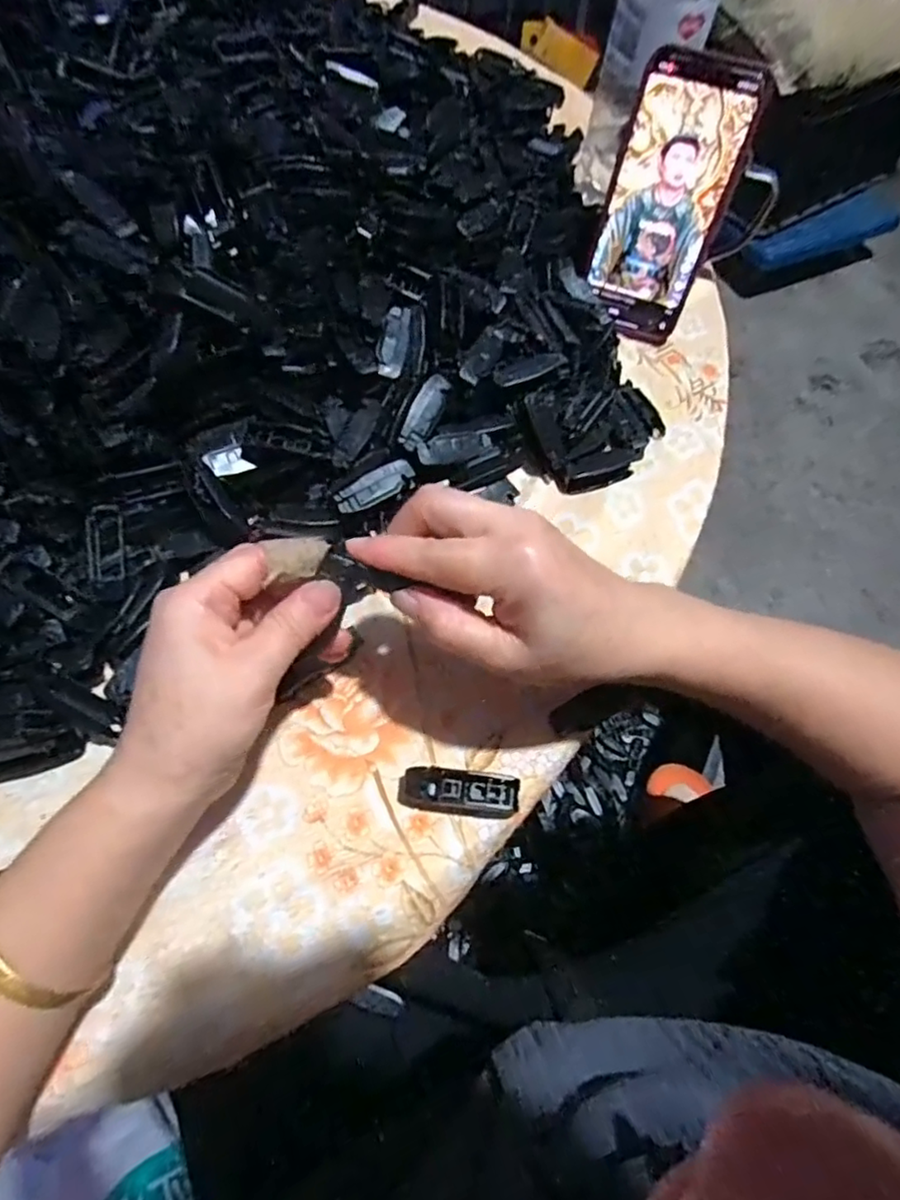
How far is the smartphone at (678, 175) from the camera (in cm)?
42.4
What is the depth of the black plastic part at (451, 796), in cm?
30.8
